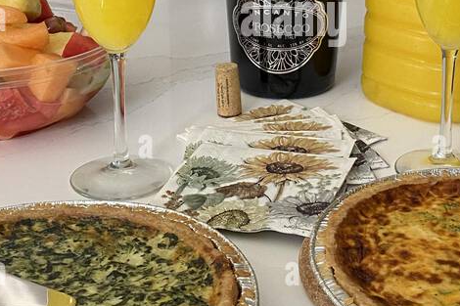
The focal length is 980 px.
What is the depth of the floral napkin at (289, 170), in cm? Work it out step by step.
Edges: (181, 157), (390, 170)
Actual size ≈ 19.8 cm
Apparent size = √((390 - 181)² + (170 - 157)²) = 209 px
Distance = focal length × actual size / apparent size = 980 × 19.8 / 209 = 92.8 cm
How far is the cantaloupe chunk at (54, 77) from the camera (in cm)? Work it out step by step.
Edges: (29, 73), (73, 73)
Actual size ≈ 4.5 cm
Apparent size = 73 - 29 = 44 px
Distance = focal length × actual size / apparent size = 980 × 4.5 / 44 = 100.2 cm
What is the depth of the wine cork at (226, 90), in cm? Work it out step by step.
Edges: (225, 62), (229, 118)
Actual size ≈ 6.2 cm
Apparent size = √((229 - 225)² + (118 - 62)²) = 56 px
Distance = focal length × actual size / apparent size = 980 × 6.2 / 56 = 108.5 cm
